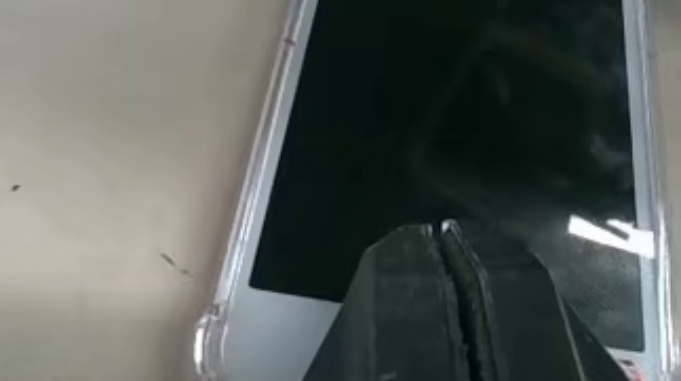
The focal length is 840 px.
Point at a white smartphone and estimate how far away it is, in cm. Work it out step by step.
Pixel: (462, 70)
Edges: (260, 126), (647, 107)
Span in the image = √((647 - 260)² + (126 - 107)²) = 387 px
Actual span ≈ 5.7 cm
Distance from the camera = focal length · actual span / span in the image = 840 · 5.7 / 387 = 12.4 cm
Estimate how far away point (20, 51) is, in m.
0.127
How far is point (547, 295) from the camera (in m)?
0.072
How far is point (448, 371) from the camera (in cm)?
6.5
